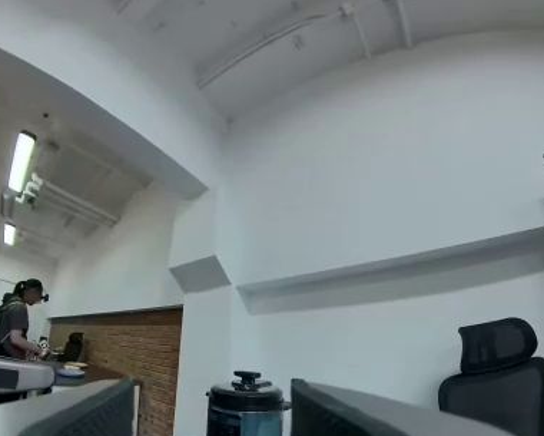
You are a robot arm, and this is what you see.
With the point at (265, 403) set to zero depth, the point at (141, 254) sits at 1.4 meters.
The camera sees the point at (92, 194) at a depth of 2.3 meters.
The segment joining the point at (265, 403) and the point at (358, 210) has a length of 0.9 meters.
